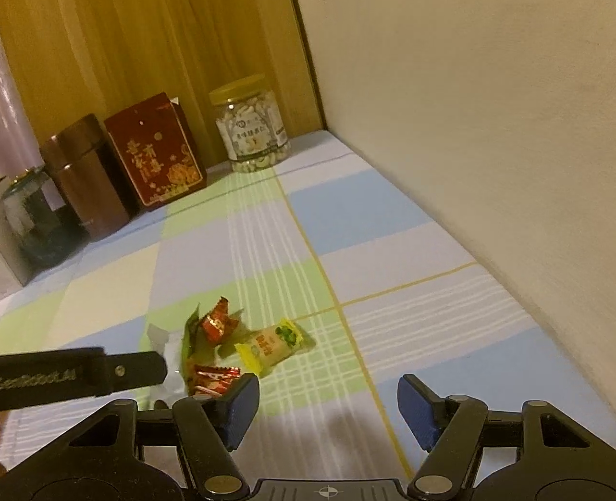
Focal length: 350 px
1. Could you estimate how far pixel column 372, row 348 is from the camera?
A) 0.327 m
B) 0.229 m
B
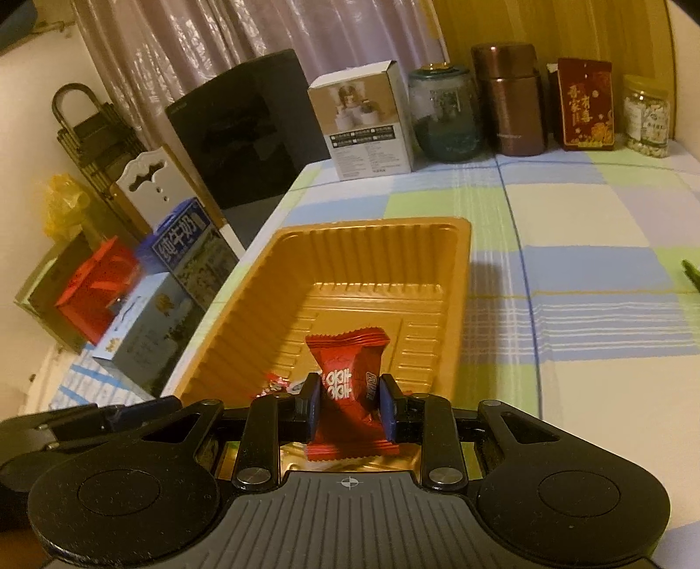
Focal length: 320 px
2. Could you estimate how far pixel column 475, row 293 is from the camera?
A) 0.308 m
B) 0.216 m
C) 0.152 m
A
